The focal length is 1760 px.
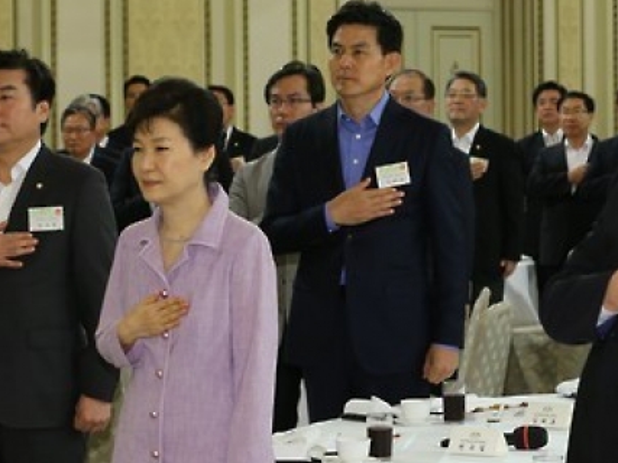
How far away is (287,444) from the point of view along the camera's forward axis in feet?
12.7

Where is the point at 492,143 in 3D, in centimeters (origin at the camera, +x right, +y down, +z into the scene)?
(94, -45, 900)

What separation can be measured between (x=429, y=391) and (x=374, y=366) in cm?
28

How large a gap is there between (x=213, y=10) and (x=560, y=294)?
339 inches

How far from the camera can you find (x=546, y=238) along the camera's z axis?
31.9 ft

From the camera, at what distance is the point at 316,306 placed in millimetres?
4813

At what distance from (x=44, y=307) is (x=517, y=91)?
8.20 meters

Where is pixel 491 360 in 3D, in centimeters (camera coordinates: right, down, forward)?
(58, 41, 563)

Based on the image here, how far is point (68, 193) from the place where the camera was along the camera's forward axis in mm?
4513

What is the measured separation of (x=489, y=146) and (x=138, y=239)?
5786mm

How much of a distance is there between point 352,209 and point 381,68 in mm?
472

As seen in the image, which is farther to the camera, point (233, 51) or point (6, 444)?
point (233, 51)

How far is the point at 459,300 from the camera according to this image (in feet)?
15.6

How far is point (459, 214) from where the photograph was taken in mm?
4772

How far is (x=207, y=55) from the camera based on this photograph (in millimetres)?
11124

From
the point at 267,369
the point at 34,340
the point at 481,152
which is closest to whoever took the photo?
the point at 267,369

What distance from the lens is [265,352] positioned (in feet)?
10.5

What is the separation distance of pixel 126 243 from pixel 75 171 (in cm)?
120

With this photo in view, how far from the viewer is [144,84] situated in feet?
34.2

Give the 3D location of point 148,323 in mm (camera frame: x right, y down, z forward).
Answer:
(-293, 168, 3230)

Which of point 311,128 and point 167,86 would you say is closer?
point 167,86

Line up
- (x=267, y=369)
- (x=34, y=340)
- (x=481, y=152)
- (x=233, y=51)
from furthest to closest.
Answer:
1. (x=233, y=51)
2. (x=481, y=152)
3. (x=34, y=340)
4. (x=267, y=369)
